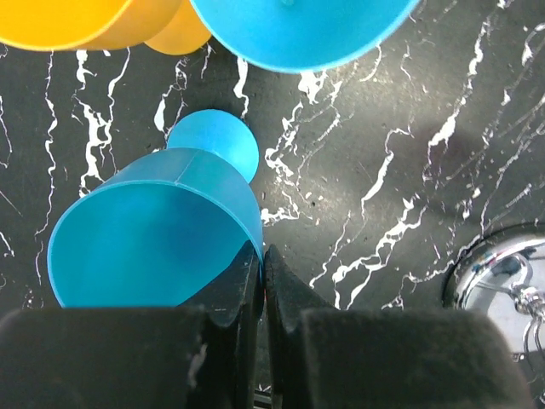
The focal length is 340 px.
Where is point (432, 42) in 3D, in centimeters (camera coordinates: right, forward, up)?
(12.9, 25.7, 12.8)

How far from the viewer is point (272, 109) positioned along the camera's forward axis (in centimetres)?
27.8

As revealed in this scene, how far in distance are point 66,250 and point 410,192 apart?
274 millimetres

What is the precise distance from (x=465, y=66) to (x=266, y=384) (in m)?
0.38

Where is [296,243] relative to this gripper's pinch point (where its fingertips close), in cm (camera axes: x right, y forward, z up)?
(3.1, 17.6, -1.6)

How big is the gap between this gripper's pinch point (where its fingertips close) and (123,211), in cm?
7.0

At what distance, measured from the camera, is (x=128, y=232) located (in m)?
0.17

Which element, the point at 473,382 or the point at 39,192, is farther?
the point at 39,192

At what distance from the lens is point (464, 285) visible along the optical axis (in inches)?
12.58

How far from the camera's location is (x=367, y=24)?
0.13 metres

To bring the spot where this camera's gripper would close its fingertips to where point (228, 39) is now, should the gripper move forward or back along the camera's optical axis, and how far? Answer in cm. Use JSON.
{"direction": "back", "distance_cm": 3.5}

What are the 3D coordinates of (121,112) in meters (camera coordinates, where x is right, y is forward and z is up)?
(-0.123, 0.280, 0.080)

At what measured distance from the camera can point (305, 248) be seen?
327 mm

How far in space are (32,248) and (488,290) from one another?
0.45 meters

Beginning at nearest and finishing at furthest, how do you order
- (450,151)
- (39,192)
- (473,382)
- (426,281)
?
(473,382), (450,151), (39,192), (426,281)

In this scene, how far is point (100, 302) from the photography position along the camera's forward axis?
0.14 meters

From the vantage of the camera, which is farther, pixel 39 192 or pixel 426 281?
pixel 426 281

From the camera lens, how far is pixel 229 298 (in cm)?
8.5

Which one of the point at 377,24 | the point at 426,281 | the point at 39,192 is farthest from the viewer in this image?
the point at 426,281

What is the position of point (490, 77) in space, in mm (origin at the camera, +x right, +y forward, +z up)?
(181, 266, 105)

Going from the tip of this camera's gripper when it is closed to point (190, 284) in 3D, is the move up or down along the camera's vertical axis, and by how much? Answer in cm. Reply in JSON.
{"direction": "down", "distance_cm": 2.1}

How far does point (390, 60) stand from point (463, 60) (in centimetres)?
5.8

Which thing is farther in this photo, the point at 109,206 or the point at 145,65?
the point at 145,65

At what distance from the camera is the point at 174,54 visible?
0.26 metres

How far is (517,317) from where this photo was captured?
1.073ft

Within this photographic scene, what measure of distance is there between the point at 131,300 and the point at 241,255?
64mm

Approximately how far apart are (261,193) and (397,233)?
0.448 ft
